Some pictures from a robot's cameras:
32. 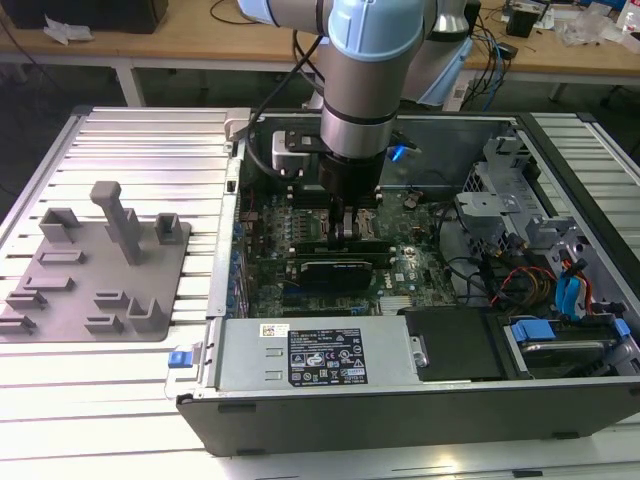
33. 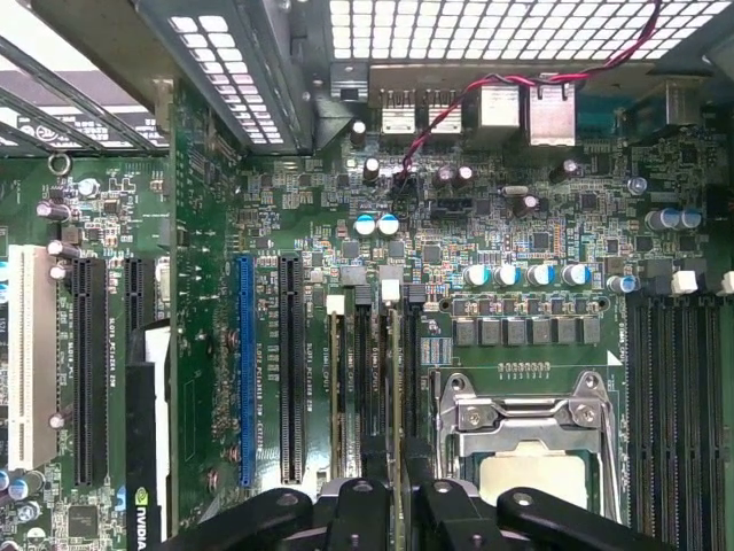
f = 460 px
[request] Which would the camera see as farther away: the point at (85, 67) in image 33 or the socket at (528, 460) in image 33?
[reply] The socket at (528, 460) in image 33.
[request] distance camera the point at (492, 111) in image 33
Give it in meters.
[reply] 0.162 meters.
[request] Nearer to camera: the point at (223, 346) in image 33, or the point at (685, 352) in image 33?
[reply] The point at (223, 346) in image 33.
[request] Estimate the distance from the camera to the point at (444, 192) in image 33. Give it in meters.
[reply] 0.188 meters.
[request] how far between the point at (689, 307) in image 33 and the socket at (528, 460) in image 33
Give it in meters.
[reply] 0.091 meters.
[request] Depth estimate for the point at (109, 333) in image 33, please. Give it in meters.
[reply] 0.185 meters.
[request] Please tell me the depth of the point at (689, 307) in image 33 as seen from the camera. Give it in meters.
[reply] 0.183 meters.
